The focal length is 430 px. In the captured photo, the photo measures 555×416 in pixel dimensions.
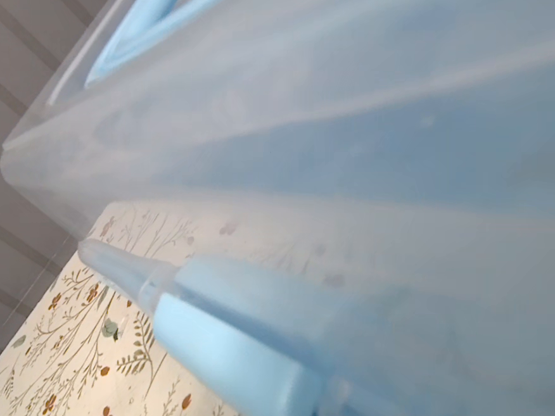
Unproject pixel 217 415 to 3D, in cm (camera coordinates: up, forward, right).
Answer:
(-8.6, 18.1, -2.7)

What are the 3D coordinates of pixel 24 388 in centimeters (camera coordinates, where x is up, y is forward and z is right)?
(-14.1, 31.3, -21.0)

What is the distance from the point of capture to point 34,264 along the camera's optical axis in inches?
17.50

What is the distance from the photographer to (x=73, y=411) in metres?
0.250

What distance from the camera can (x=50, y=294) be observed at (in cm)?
39.7

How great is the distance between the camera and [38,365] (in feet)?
1.060

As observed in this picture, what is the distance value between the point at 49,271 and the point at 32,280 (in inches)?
0.85

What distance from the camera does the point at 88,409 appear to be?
9.52 inches

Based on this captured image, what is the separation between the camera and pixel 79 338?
0.303m

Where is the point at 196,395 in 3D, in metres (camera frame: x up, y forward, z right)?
(-0.085, 0.196, -0.039)

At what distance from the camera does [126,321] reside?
275 millimetres

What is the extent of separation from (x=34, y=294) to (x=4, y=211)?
0.319ft

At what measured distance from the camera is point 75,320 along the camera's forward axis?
0.326 m

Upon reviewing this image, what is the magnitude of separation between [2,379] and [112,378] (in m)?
0.197

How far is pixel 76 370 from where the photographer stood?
0.910 ft
